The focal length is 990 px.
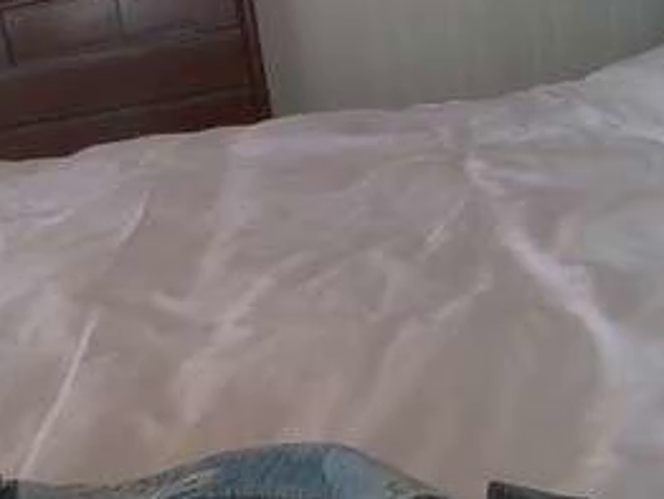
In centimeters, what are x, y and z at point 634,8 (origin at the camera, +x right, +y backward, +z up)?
(103.1, -358.4, 83.1)

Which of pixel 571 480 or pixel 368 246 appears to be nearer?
pixel 571 480

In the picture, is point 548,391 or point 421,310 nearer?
point 548,391

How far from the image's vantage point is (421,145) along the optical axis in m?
1.325

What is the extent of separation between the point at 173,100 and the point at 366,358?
2.488 meters

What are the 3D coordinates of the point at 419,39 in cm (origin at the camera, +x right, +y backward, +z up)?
(29.6, -355.6, 73.7)

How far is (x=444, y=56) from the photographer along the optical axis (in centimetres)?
358.2

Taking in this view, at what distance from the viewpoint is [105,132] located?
3055 millimetres

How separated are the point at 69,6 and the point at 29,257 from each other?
6.951 feet

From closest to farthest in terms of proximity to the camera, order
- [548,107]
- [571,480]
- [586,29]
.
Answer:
[571,480]
[548,107]
[586,29]

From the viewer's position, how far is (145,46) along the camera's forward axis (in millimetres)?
2994

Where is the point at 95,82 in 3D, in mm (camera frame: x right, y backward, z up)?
(-733, -3010, 517)

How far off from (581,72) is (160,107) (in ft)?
4.999

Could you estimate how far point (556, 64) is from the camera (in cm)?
361.7

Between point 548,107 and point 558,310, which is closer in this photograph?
point 558,310

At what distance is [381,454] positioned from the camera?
563mm

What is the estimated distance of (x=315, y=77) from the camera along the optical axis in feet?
11.701

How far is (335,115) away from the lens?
154.6cm

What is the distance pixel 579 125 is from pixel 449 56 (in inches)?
90.84

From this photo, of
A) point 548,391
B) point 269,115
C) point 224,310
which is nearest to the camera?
point 548,391

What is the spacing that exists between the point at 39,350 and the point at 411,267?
31.6 centimetres

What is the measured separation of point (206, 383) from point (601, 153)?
0.651 m

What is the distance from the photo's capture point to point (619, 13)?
3.586 meters
